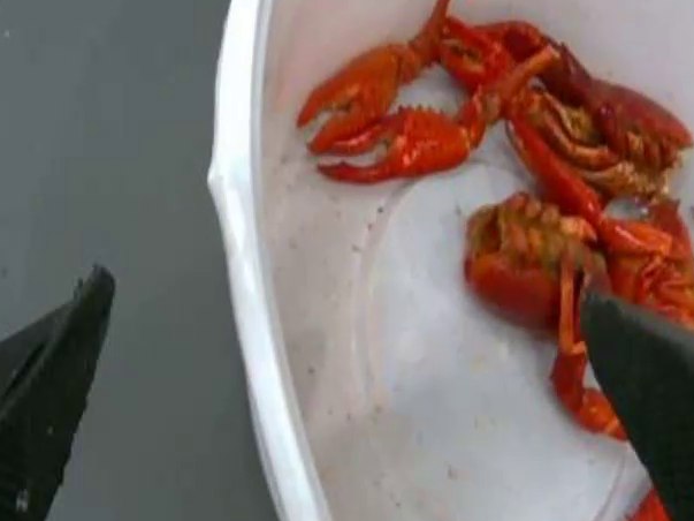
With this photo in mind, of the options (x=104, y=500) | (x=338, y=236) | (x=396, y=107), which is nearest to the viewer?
(x=104, y=500)

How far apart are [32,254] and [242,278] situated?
4.38 inches

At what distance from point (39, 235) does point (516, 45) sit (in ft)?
0.601

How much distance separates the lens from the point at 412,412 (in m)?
0.193

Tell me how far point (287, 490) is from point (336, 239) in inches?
4.87

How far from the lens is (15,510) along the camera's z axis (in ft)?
0.261

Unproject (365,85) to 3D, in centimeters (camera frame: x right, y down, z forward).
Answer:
(0.6, -4.8, 21.0)

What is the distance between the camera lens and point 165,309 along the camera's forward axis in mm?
173

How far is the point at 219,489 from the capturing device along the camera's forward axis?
164 millimetres

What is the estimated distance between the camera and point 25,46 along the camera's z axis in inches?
7.08

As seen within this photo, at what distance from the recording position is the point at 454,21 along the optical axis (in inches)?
8.61

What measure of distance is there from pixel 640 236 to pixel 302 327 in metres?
0.122

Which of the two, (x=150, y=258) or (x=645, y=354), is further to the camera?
(x=150, y=258)

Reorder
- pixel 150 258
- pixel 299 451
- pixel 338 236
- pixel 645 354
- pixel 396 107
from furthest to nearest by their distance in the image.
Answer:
1. pixel 396 107
2. pixel 338 236
3. pixel 150 258
4. pixel 645 354
5. pixel 299 451

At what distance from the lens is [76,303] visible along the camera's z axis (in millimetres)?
101

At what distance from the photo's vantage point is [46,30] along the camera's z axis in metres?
0.184

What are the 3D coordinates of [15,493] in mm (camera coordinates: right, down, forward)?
(-50, 27, 79)

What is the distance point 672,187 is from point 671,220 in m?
0.024

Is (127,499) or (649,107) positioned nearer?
(127,499)

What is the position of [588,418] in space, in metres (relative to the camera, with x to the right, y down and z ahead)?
(0.087, 0.043, 0.205)

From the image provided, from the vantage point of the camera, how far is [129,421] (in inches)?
6.30

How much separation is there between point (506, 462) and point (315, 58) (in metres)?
0.125

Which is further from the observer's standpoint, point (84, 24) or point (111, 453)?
point (84, 24)
